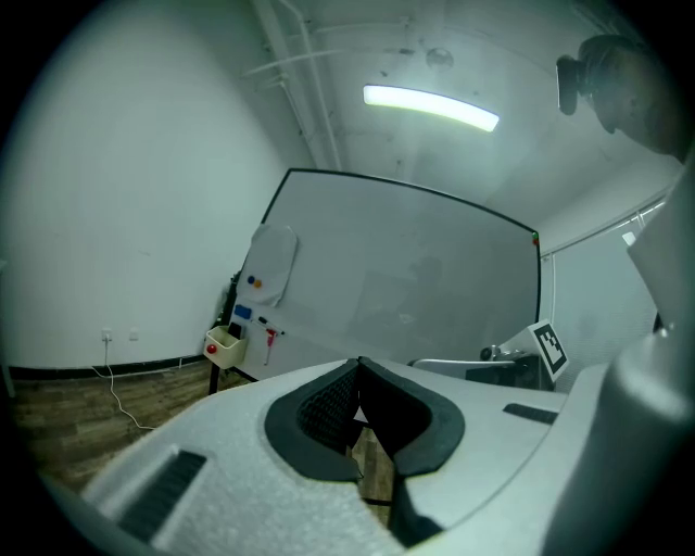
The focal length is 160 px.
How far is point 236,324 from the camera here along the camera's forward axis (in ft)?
1.689

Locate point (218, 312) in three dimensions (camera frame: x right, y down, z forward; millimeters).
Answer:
(-1562, 406, 1624)

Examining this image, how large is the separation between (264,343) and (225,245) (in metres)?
1.646

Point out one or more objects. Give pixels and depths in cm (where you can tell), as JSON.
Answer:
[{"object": "box", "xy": [223, 343]}, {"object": "blue block", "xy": [241, 314], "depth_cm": 54.2}]

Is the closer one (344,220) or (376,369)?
(376,369)

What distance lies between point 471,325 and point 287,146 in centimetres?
303.5

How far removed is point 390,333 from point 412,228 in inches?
14.64

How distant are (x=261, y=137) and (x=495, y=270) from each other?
8.610 feet

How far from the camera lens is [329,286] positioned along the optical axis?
0.540m

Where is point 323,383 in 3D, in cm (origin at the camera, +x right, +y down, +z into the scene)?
(-1.4, 5.2, 7.2)

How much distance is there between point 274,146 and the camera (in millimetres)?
1800

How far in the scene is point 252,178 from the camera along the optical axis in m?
1.678

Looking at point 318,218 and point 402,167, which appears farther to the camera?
point 402,167

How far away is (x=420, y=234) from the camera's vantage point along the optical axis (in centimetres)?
54.9

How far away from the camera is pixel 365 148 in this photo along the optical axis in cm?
223.6

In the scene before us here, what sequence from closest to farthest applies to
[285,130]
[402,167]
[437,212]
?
[437,212] < [285,130] < [402,167]

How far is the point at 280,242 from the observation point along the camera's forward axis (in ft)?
1.900

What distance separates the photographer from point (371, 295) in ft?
1.705
